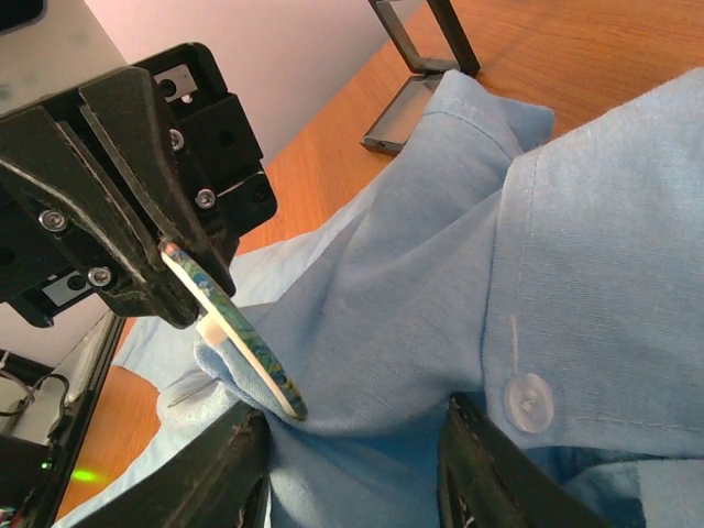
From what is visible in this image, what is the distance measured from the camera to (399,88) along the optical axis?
344 mm

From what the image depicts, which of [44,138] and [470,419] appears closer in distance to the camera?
[470,419]

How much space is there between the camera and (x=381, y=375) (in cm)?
9.0

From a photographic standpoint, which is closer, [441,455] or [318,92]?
[441,455]

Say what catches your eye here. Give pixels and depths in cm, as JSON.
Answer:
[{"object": "clothing", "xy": [418, 297], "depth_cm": 9.6}, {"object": "small black hinged box", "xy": [424, 83], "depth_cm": 32.4}, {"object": "brooch", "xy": [237, 336], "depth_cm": 7.1}]

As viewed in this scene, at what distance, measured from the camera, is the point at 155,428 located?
351 millimetres

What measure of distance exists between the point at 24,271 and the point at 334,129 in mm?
330

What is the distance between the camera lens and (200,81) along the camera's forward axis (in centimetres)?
15.9

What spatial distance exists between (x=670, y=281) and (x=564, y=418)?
3.5 centimetres

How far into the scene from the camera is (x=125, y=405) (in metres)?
0.430

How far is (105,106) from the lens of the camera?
0.117m

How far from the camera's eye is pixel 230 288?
0.314 ft

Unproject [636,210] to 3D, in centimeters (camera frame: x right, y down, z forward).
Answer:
(5.9, -1.1, 8.8)

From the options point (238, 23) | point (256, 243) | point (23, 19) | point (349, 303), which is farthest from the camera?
point (238, 23)

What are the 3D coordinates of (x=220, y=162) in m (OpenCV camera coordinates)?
(-0.050, -0.038, 0.165)

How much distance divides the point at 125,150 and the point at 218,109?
0.061m

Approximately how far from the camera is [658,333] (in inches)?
3.36

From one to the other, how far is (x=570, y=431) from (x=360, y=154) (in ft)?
0.974
